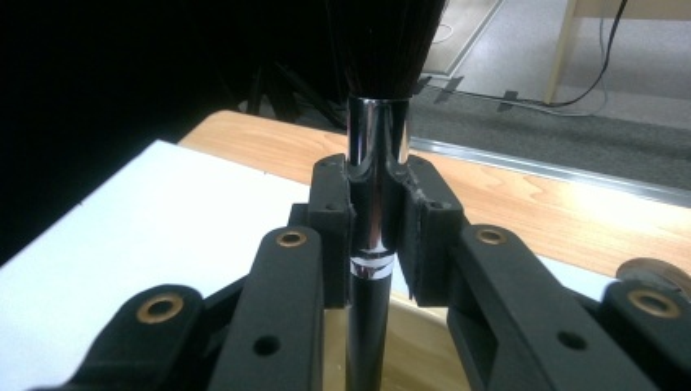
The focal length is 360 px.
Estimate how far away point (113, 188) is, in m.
0.427
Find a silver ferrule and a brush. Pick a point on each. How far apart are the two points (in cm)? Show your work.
Silver ferrule: at (377, 116), depth ≈ 8.7 cm
Brush: at (387, 77), depth ≈ 8.2 cm
Difference in the image plane ≈ 0.8 cm
Depth difference = 8.7 − 8.2 = 0.5 cm
Total distance = √(difference in the image plane² + depth difference²) = √(0.8² + 0.5²) = 0.9 cm
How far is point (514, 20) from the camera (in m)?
1.940
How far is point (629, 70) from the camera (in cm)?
146.2
